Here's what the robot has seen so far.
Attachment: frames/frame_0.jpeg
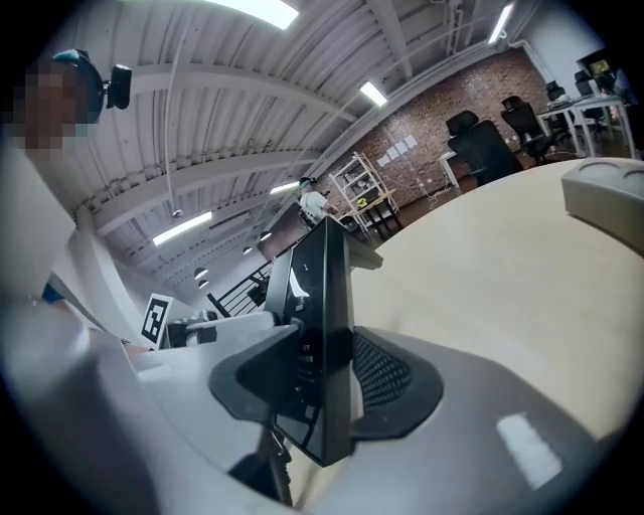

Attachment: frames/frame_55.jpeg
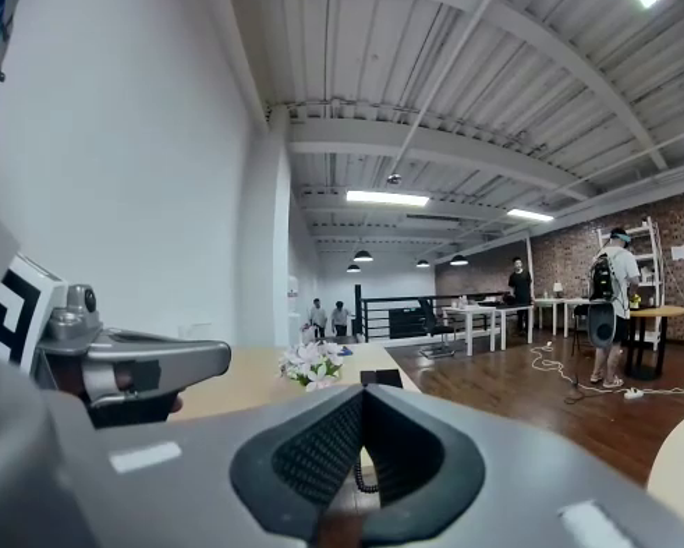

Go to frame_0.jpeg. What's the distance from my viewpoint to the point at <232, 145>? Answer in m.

2.02

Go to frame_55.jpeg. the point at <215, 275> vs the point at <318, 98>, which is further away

point at <318, 98>

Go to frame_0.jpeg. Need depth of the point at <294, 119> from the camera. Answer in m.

2.34

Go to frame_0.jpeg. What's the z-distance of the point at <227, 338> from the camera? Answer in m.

0.11

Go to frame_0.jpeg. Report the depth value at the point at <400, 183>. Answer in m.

3.64

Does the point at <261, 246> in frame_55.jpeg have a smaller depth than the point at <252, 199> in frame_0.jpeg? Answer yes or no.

yes

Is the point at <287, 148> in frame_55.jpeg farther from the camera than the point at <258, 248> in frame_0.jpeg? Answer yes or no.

no

